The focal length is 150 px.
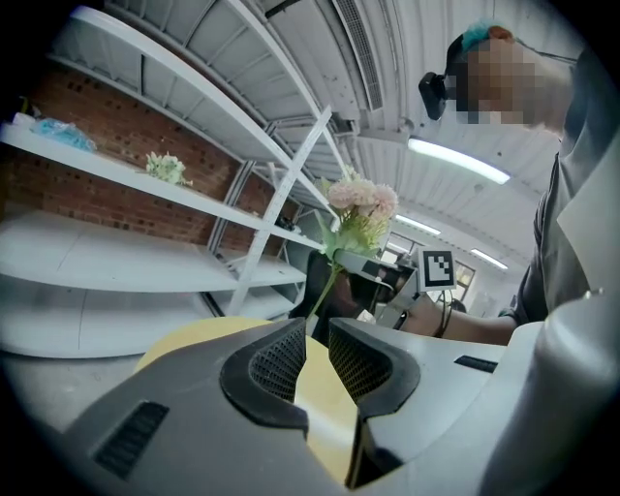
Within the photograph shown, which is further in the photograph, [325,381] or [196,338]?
[325,381]

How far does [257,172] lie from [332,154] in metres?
0.736

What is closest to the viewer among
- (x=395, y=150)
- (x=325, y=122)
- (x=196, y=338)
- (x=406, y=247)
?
(x=196, y=338)

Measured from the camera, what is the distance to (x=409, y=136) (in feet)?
3.945

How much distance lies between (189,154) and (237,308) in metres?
1.207

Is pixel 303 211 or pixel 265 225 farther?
pixel 303 211

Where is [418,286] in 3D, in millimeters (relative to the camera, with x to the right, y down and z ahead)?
(149, 56, 180)

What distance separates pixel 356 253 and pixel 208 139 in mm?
1298

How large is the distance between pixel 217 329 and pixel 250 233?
1366 millimetres

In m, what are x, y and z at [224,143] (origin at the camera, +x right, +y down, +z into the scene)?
(-0.658, -0.764, 0.848)

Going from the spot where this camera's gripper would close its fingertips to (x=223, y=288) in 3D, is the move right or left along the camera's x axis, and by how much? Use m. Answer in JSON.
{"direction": "left", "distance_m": 0.562}

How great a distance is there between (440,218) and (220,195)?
13.616ft

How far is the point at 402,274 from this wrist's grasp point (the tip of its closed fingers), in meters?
0.150

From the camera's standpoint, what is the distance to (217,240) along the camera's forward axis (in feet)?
3.959

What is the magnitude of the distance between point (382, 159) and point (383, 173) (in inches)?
18.36

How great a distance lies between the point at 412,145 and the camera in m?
1.267

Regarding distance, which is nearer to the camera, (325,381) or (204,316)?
(325,381)

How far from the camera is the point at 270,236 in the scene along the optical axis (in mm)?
1837

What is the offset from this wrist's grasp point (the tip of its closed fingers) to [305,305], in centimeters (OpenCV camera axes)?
(-6.6, 37.6, 91.8)

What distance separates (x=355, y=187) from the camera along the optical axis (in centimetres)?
19.8

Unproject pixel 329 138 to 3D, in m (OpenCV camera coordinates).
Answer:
(0.131, -0.882, 1.017)

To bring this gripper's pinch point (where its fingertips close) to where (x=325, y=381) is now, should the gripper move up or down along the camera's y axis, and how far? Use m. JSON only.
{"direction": "down", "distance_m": 0.378}

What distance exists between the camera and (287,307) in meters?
1.682

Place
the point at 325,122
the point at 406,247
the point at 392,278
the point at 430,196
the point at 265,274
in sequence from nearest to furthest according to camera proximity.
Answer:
the point at 392,278 → the point at 325,122 → the point at 265,274 → the point at 430,196 → the point at 406,247

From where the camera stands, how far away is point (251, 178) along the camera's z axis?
4.273ft

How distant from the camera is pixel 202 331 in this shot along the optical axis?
12.77 inches

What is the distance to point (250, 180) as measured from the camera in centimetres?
130.7
